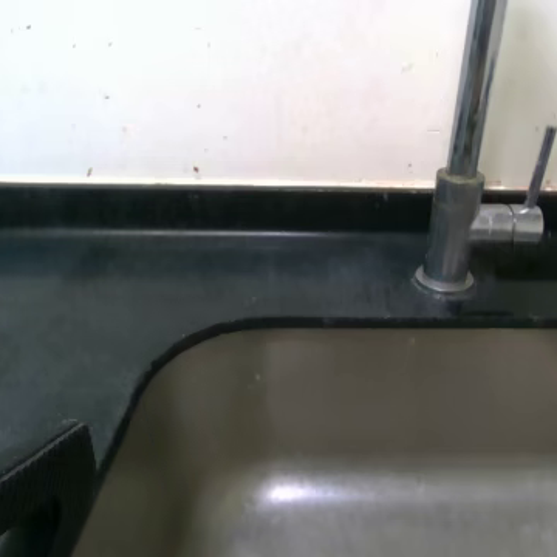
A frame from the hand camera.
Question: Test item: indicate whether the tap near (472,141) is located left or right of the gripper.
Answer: Right.

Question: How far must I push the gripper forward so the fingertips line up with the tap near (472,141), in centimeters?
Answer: 31.0 cm.

